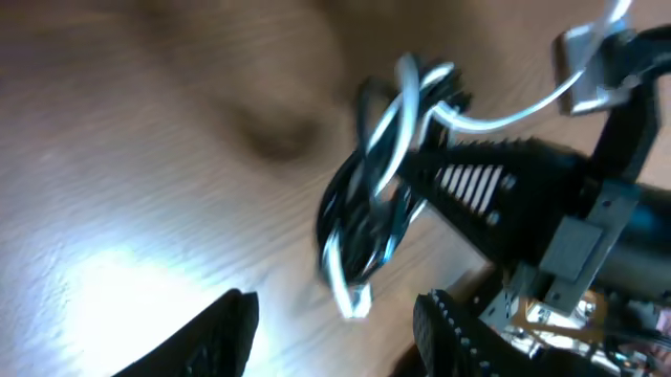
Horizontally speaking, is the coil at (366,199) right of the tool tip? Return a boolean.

True

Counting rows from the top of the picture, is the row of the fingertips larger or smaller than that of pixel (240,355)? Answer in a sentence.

The row number is smaller for the fingertips.

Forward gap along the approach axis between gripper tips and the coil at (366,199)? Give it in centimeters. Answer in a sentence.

The forward offset of the coil at (366,199) from the gripper's fingertips along the approach axis is 9 cm.

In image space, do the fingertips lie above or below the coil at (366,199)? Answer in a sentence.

In the camera image, the fingertips are below the coil at (366,199).

